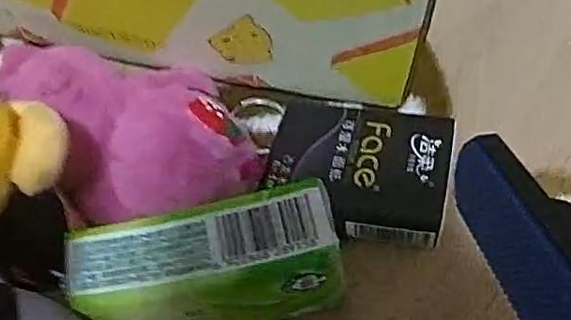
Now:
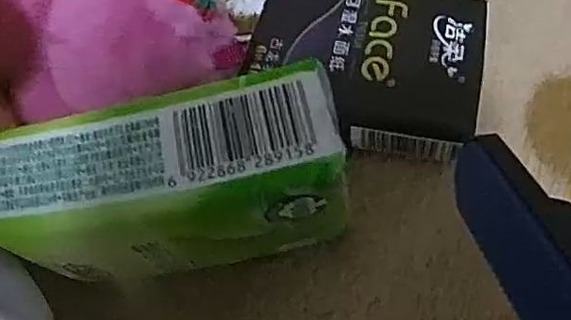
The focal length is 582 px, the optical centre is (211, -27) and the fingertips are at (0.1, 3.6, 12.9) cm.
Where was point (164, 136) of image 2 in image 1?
[209, 234]
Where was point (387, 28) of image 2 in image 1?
[374, 145]
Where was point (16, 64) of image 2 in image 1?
[84, 175]
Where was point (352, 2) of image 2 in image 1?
[347, 125]
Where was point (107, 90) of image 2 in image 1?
[157, 196]
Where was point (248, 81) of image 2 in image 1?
[269, 195]
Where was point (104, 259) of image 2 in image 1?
out of view
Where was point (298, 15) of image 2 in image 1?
[304, 136]
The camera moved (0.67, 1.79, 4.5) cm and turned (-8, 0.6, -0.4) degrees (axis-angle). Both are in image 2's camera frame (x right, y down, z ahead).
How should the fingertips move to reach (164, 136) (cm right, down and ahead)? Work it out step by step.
In image 1: (209, 234)
Lens distortion: noticeable, but triangulation still works here
Without the rotation = (209, 234) rotated by (8, -0.6, 0.4) degrees = (202, 142)
Disparity in x = 202 - 164 = 38 px
Pixels from centre = 202 - 211 = -9 px
Depth = (focal length * move right - pixels from centre * move ahead) / disparity = (582 * 0.67 - (-9) * 4.5) / 38 = (389.94 - (-40.5)) / 38 = 430.44 / 38 = 11.3 cm
Right of the camera = (x - centre x) * depth / focal length = (164 - 211) * 11.3 / 582 = -0.9 cm
Down from the camera = (y - centre y) * depth / focal length = (136 - (-27)) * 11.3 / 582 = 3.2 cm
From the fingertips = (right, down, depth) - fingertips = (-0.9, 3.2, 11.3) - (0.1, 3.6, 12.9) = (-1.0, -0.4, -1.6) cm
Is that point where the fingertips would close? yes
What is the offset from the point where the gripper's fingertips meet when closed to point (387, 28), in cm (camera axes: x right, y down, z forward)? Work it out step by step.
In image 1: (374, 145)
Lens distortion: too large to triangulate
Estimated depth ≈ 14.8 cm
Right of the camera ≈ 4.7 cm
Down from the camera ≈ 1.5 cm
From the fingertips = (right, down, depth) - fingertips = (4.7, 1.5, 14.8) - (0.1, 3.6, 12.9) = (4.6, -2.1, 1.9) cm
Is that point where the fingertips would close? no
